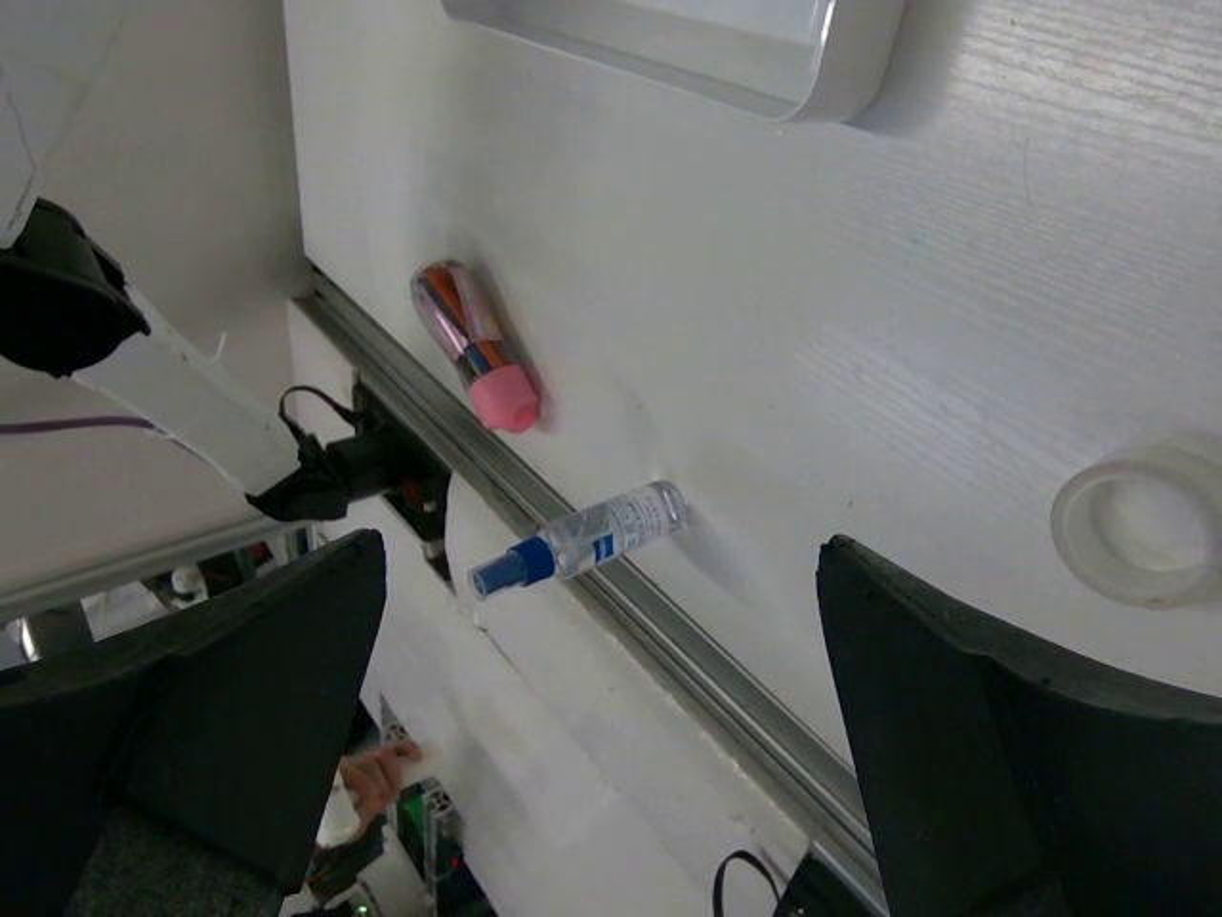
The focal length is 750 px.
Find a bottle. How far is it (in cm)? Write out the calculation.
Position in the image: (583, 539)
Opposite edges: (565, 516), (588, 568)
Size in pixels = √((588 − 565)² + (568 − 516)²) = 57 px
Physical size ≈ 3.0 cm
Depth = focal length × physical size ÷ size in pixels = 750 × 3.0 ÷ 57 = 39.5 cm
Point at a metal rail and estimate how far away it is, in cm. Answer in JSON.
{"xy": [804, 774], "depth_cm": 42.1}
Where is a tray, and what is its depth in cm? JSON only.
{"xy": [774, 58], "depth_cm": 31.0}
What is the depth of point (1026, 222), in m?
0.254
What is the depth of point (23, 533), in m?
0.829
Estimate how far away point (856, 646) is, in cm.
12.4
